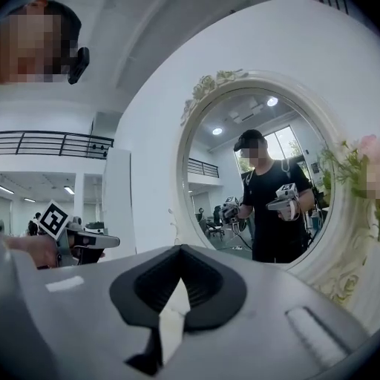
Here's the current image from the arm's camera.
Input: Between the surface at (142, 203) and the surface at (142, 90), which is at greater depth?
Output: surface at (142, 90)
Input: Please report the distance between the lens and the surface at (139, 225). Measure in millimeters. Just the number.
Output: 886
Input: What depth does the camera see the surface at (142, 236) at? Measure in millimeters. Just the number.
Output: 827
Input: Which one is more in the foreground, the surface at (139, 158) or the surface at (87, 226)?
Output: surface at (139, 158)
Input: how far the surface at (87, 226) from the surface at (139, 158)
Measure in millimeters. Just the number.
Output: 2013
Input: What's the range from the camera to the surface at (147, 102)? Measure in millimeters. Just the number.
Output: 879
